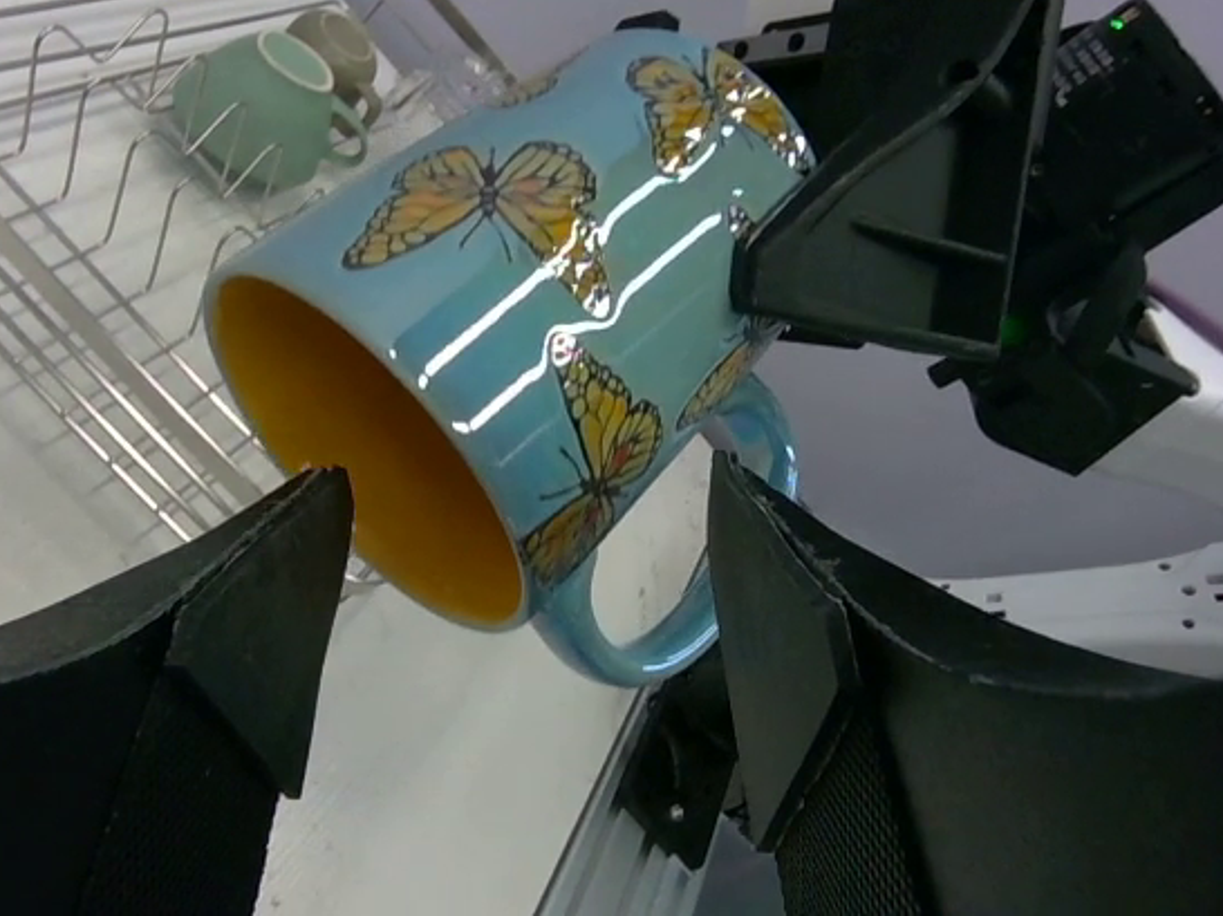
Where along the depth axis is the rack at (23, 166), counting from the camera? A rough figure will do.

452 millimeters

Which sits in front relative to the camera, the blue mug or the cup at (256, 104)?

the blue mug

The rack at (23, 166) to the cup at (256, 104), how far? A rough figure will do.

124 millimeters

Tell me how wide the cup at (256, 104) is. A rough figure will do.

92 millimeters

